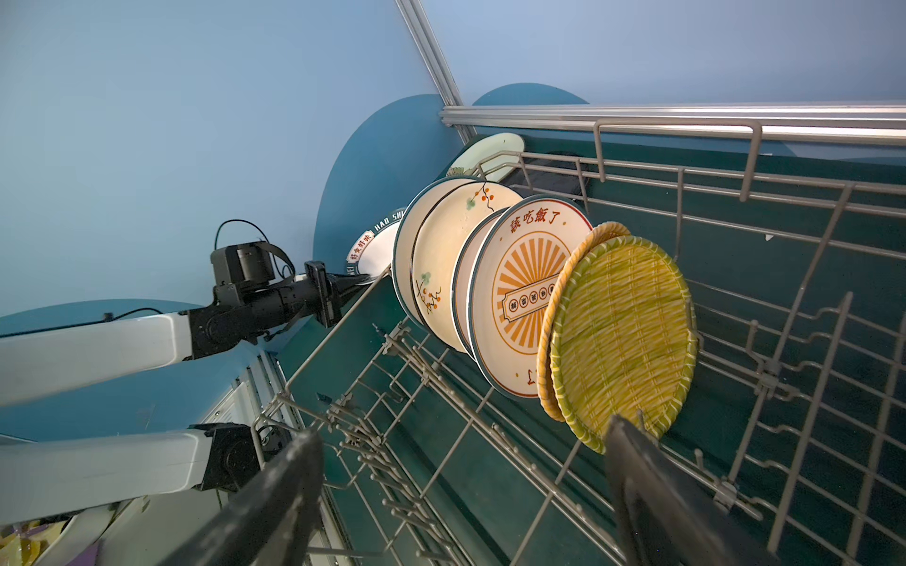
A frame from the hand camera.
**Question:** Would you agree or disagree that, from the camera's view, the orange sunburst is not on the gripper's right?
[A] agree
[B] disagree
**Answer:** B

**Question:** In the camera's view, would moving the gripper a little to the left bring it sideways nearer to the orange sunburst?
[A] no
[B] yes
**Answer:** A

